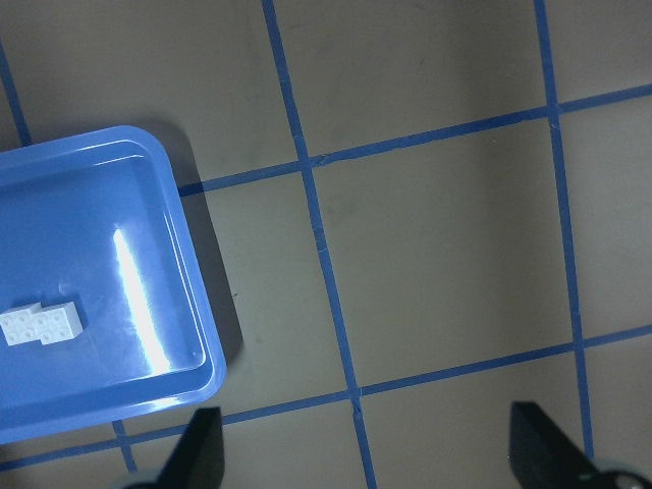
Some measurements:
What's the lateral misalignment of the block at (16, 321) relative to the jaws in meters? No need to be exact.
Answer:
0.31 metres to the left
